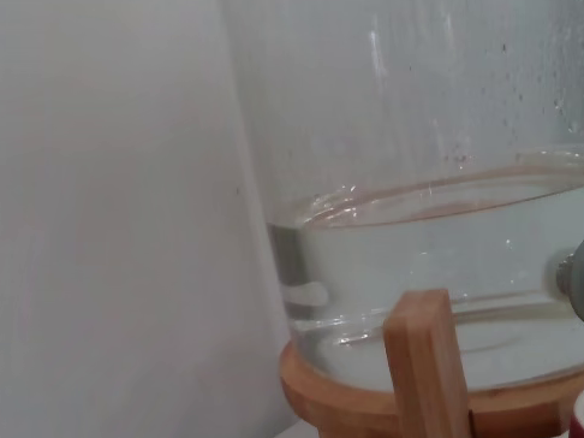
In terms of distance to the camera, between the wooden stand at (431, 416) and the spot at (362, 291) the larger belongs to the spot at (362, 291).
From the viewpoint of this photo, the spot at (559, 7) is 23 cm away.
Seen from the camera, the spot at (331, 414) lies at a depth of 26 cm.
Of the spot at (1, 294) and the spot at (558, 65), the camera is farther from the spot at (1, 294).
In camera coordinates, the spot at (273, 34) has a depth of 26 cm.
